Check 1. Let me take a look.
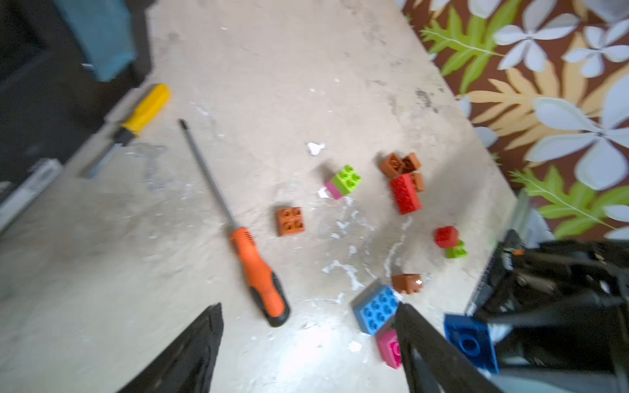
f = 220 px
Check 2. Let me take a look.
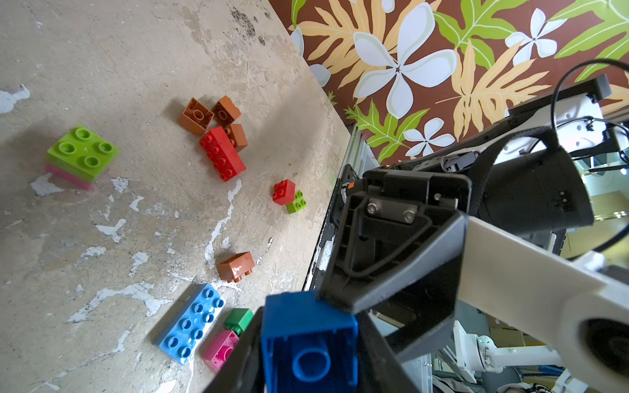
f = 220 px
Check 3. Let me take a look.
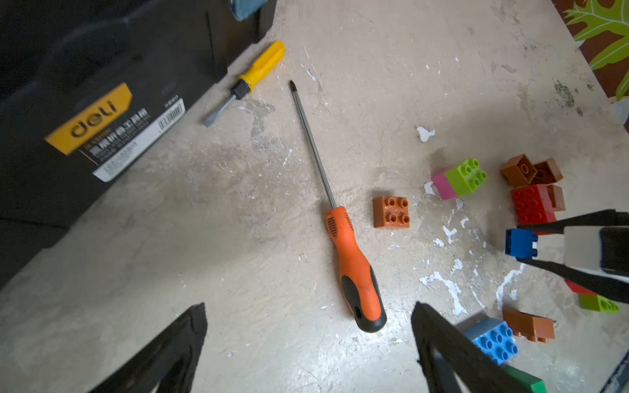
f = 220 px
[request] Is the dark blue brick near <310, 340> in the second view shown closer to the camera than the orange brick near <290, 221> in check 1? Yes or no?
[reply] Yes
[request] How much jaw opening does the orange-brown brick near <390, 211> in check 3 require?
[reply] ~38 mm
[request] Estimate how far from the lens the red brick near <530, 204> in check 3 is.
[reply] ~300 mm
